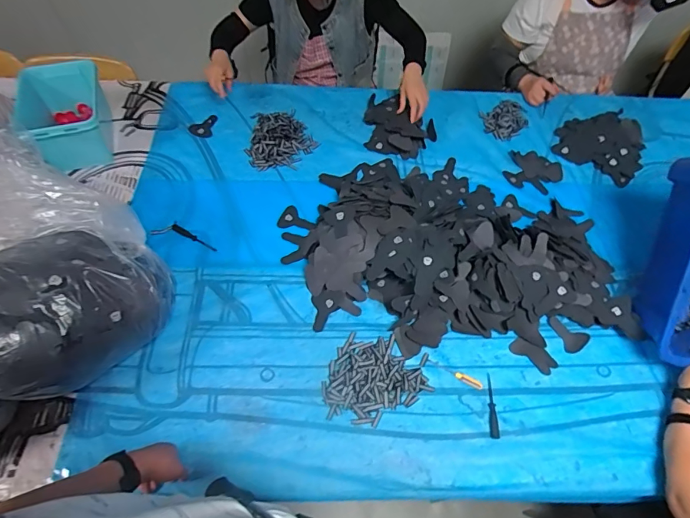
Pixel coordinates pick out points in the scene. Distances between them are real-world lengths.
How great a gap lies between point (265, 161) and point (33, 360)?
0.807 meters

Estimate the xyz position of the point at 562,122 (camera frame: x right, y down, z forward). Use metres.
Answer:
(0.707, -0.445, 1.392)

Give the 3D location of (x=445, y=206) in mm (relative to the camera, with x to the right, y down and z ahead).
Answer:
(251, -131, 1073)

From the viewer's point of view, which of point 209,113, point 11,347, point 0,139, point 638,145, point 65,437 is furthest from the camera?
point 209,113

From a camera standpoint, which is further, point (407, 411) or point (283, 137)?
point (283, 137)

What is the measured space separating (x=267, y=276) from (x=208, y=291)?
14.8cm

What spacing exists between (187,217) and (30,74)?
79.1 cm

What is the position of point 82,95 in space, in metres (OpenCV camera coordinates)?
(-0.879, -0.546, 1.433)

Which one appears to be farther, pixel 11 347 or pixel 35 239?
pixel 35 239

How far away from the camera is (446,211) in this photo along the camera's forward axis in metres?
1.052

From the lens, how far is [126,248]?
0.916 m

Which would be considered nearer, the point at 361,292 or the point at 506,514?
the point at 361,292

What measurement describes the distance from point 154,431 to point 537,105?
1.463 metres

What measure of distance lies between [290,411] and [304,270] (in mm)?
334

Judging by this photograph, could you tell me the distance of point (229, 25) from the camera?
1772mm

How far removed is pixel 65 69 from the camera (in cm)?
138.8

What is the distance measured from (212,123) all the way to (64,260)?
806mm

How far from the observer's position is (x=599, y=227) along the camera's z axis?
1144mm

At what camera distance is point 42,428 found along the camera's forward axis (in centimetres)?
86.6

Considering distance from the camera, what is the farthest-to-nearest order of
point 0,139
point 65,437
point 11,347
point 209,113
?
point 209,113 > point 0,139 > point 65,437 > point 11,347

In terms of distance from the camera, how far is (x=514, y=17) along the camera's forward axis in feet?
5.016

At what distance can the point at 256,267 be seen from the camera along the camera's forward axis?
1.080 m

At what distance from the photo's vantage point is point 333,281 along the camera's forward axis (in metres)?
1.000
